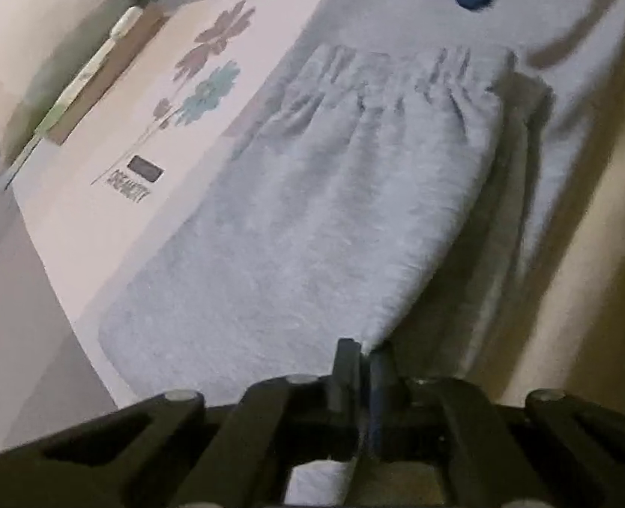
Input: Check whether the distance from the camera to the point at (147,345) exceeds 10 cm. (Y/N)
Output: Y.
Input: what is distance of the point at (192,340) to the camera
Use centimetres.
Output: 24.7
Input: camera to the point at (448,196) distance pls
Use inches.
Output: 7.1
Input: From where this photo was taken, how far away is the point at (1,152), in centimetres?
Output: 84.9
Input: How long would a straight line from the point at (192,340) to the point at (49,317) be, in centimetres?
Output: 23.0
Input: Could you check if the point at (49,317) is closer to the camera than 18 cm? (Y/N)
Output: N.
